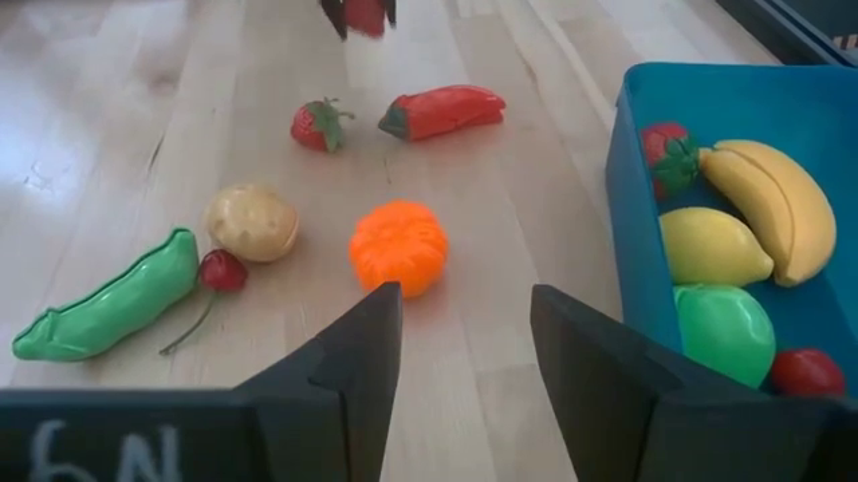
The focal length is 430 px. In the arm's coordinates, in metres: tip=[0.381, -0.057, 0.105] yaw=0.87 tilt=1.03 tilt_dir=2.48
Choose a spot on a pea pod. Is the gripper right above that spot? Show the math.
Pea pod: pixel (78, 328)
Spot straight below the gripper: (464, 430)
Error right in the image ~ -0.187 m
Error up in the image ~ 0.041 m
Image right, in the arm's axes = (cos(yaw), sin(yaw)) = (cos(0.87), sin(0.87)) = (0.645, 0.764)
Image up, in the arm's axes = (-sin(yaw), cos(yaw)) = (-0.764, 0.645)
Move = error right * image right + error up * image up = -0.187 * (0.645, 0.764) + 0.041 * (-0.764, 0.645) = (-0.152, -0.116) m
New position = tip + move = (0.381, -0.057) + (-0.152, -0.116) = (0.229, -0.173) m
Distance to move = sqrt((-0.152)**2 + (-0.116)**2) = 0.191 m
Lined up (within 0.02 m)? 0.191 >= 0.02, so no
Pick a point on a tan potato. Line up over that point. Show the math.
Tan potato: pixel (251, 221)
Spot straight below the gripper: (464, 430)
Error right in the image ~ -0.110 m
Error up in the image ~ 0.097 m
Image right, in the arm's axes = (cos(yaw), sin(yaw)) = (cos(0.87), sin(0.87)) = (0.645, 0.764)
Image up, in the arm's axes = (-sin(yaw), cos(yaw)) = (-0.764, 0.645)
Move = error right * image right + error up * image up = -0.110 * (0.645, 0.764) + 0.097 * (-0.764, 0.645) = (-0.145, -0.021) m
New position = tip + move = (0.381, -0.057) + (-0.145, -0.021) = (0.236, -0.078) m
Distance to move = sqrt((-0.145)**2 + (-0.021)**2) = 0.147 m
Already lined up (within 0.02 m)? 0.147 >= 0.02, so no
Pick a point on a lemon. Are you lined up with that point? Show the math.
Lemon: pixel (716, 255)
Spot straight below the gripper: (464, 430)
Error right in the image ~ 0.119 m
Error up in the image ~ 0.065 m
Image right, in the arm's axes = (cos(yaw), sin(yaw)) = (cos(0.87), sin(0.87)) = (0.645, 0.764)
Image up, in the arm's axes = (-sin(yaw), cos(yaw)) = (-0.764, 0.645)
Move = error right * image right + error up * image up = 0.119 * (0.645, 0.764) + 0.065 * (-0.764, 0.645) = (0.027, 0.133) m
New position = tip + move = (0.381, -0.057) + (0.027, 0.133) = (0.408, 0.076) m
Distance to move = sqrt(0.027**2 + 0.133**2) = 0.136 m
Lined up (within 0.02 m)? 0.136 >= 0.02, so no
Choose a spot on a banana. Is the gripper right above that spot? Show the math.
Banana: pixel (779, 198)
Spot straight below the gripper: (464, 430)
Error right in the image ~ 0.169 m
Error up in the image ~ 0.103 m
Image right, in the arm's axes = (cos(yaw), sin(yaw)) = (cos(0.87), sin(0.87)) = (0.645, 0.764)
Image up, in the arm's axes = (-sin(yaw), cos(yaw)) = (-0.764, 0.645)
Move = error right * image right + error up * image up = 0.169 * (0.645, 0.764) + 0.103 * (-0.764, 0.645) = (0.030, 0.196) m
New position = tip + move = (0.381, -0.057) + (0.030, 0.196) = (0.411, 0.139) m
Distance to move = sqrt(0.030**2 + 0.196**2) = 0.198 m
Lined up (within 0.02 m)? 0.198 >= 0.02, so no
